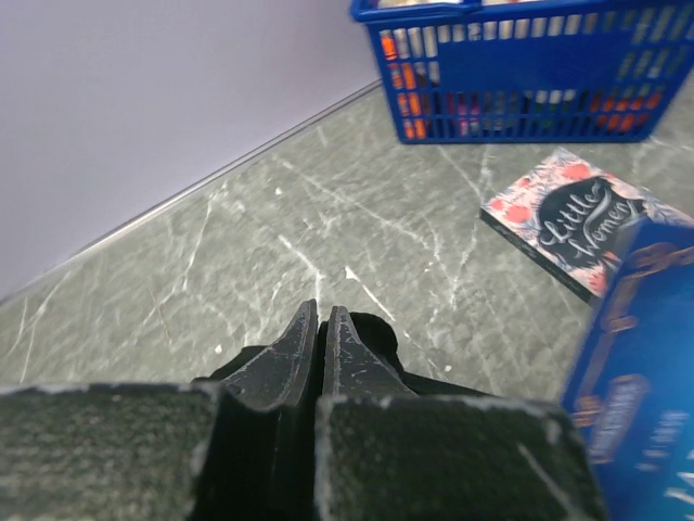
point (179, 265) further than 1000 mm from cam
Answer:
No.
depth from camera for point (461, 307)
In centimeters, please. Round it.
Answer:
About 46 cm.
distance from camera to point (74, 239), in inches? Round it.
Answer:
About 25 in.
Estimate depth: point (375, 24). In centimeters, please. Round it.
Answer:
About 47 cm.
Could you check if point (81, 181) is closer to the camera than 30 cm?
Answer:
No.
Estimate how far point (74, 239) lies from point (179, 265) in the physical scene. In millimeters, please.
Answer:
About 198 mm.
